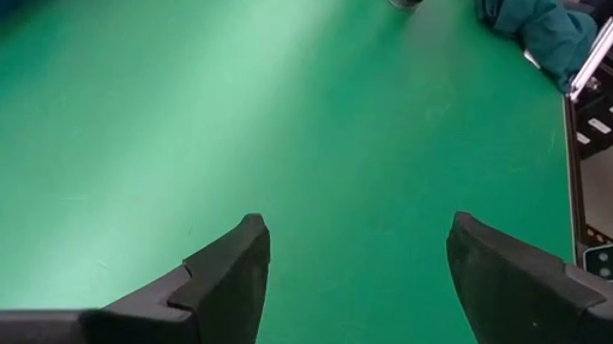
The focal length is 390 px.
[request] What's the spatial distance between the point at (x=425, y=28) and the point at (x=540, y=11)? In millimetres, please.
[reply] 194 mm
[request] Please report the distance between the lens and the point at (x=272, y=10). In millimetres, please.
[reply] 429 mm
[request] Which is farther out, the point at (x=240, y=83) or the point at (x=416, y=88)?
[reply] The point at (x=416, y=88)
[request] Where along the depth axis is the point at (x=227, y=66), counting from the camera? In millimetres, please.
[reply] 370 mm
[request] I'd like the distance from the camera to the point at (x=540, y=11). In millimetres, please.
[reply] 564 mm
